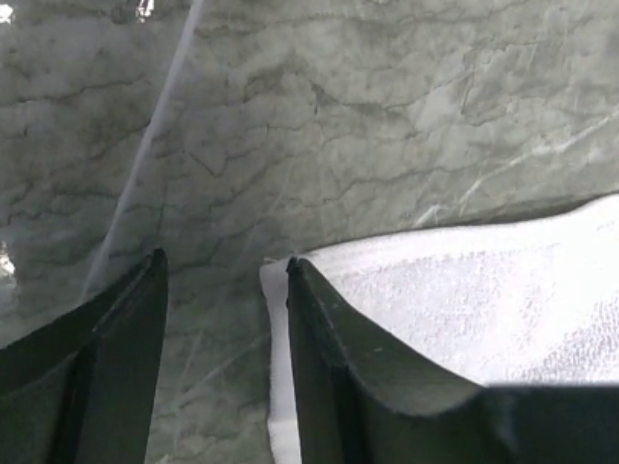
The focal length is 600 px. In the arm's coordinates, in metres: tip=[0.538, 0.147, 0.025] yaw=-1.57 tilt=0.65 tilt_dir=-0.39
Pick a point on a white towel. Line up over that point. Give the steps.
White towel: at (615, 289)
Spot straight below the gripper: (218, 256)
Gap right in the image ≈ 0.139 m
Gap up in the image ≈ -0.027 m
Image right, in the arm's axes = (cos(yaw), sin(yaw)) = (cos(-1.57), sin(-1.57)) = (0.001, -1.000)
Image up, in the arm's axes = (-sin(yaw), cos(yaw)) = (1.000, 0.001)
Move = gap right × image right + gap up × image up = 0.139 × (0.001, -1.000) + (-0.027) × (1.000, 0.001) = (-0.027, -0.139) m
Target = tip + move = (0.538, 0.147) + (-0.027, -0.139) = (0.511, 0.008) m
Length of the move = √((-0.027)² + (-0.139)²) = 0.142 m
Already lined up (within 0.02 m)? 0.142 ≥ 0.02, so no
